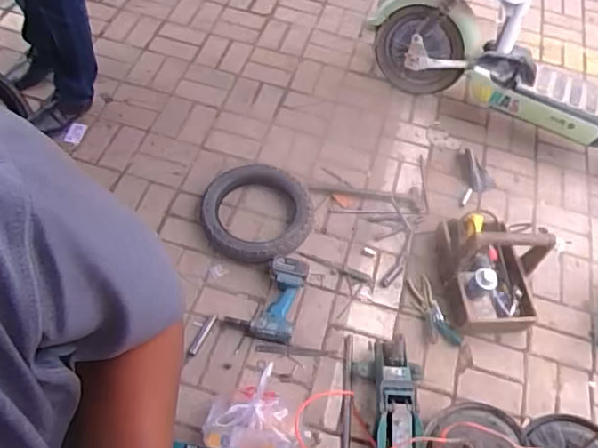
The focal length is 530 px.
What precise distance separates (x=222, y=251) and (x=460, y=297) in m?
0.722

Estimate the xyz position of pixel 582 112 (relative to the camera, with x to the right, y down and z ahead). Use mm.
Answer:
(922, -363, 1710)

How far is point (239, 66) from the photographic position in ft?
6.648

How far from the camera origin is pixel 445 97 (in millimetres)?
2040

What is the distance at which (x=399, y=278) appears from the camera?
1.598 meters

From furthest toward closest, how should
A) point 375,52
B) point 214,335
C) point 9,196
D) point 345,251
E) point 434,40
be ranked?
1. point 375,52
2. point 434,40
3. point 345,251
4. point 214,335
5. point 9,196

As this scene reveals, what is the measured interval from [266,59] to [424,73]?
0.613m

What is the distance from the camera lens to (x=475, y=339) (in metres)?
1.511

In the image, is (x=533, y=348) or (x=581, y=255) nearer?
(x=533, y=348)

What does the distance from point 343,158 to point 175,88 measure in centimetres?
67.2

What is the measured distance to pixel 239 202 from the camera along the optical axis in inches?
66.10

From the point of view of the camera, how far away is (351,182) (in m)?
1.774

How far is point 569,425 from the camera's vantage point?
128.5 centimetres

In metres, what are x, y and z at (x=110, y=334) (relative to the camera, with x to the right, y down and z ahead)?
(-0.119, 0.070, 0.332)

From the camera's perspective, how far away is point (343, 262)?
5.321 ft

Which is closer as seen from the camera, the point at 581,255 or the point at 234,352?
the point at 234,352

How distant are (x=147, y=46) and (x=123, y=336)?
1910 mm

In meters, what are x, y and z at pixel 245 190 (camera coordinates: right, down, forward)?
(-0.173, -0.107, 1.685)

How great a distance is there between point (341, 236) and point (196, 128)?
24.99 inches

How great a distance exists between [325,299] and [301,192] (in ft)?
1.136

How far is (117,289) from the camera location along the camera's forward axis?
296 mm

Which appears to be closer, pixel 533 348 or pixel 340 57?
pixel 533 348

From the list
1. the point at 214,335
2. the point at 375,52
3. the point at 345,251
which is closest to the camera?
the point at 214,335
